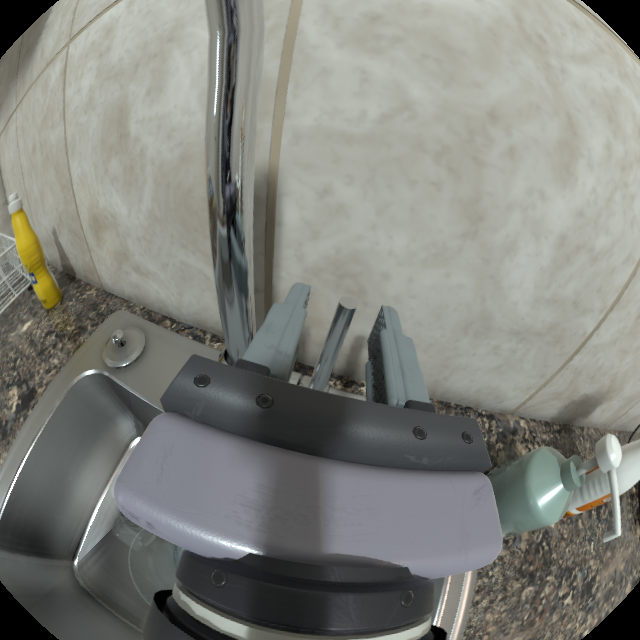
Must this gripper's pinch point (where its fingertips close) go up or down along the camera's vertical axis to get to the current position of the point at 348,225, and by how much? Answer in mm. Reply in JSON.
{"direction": "up", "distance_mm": 65}

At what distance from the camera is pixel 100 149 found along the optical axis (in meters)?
0.155

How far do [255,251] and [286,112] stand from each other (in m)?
0.118

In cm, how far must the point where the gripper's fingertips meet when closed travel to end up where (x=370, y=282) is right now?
5.8

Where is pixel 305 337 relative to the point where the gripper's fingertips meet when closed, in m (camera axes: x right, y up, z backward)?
(-0.028, -0.022, -0.106)

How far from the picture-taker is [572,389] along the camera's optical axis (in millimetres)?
201

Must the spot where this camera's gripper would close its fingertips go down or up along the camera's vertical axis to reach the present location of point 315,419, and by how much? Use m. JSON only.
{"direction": "down", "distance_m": 0.028}

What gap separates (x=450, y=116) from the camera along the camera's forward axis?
10.1cm

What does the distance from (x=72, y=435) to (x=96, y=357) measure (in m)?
0.121

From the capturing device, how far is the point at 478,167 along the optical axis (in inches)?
4.56

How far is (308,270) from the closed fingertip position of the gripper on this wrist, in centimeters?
6.8

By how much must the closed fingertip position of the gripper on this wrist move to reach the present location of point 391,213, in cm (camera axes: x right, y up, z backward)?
(3.6, 7.0, -0.3)

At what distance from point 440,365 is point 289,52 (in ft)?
0.985

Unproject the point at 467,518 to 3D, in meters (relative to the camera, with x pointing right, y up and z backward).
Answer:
(0.035, -0.047, -0.038)

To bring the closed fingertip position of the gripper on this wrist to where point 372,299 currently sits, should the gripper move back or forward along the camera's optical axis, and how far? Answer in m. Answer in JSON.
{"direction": "forward", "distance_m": 0.054}

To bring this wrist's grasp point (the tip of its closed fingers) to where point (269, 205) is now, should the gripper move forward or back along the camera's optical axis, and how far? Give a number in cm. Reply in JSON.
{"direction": "forward", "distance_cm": 2.2}

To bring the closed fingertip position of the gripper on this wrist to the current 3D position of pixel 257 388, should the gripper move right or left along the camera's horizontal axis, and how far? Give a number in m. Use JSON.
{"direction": "left", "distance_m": 0.029}

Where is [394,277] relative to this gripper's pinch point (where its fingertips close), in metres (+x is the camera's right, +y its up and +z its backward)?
(0.046, 0.030, -0.035)

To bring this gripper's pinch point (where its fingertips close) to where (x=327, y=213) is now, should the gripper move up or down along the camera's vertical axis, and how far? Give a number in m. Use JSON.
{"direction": "up", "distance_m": 0.073}

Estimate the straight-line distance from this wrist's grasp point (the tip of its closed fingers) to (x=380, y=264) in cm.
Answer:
6.0
